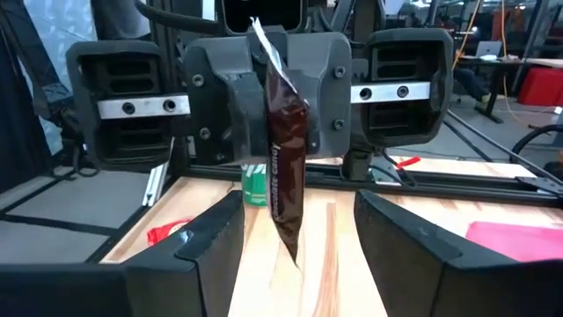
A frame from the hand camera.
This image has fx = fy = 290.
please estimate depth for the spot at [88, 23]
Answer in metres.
2.388 metres
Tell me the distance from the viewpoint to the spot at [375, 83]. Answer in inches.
5.9 inches
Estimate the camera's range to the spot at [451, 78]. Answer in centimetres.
14.4 centimetres
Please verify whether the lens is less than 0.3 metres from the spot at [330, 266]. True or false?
false
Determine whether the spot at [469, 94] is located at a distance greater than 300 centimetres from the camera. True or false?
true
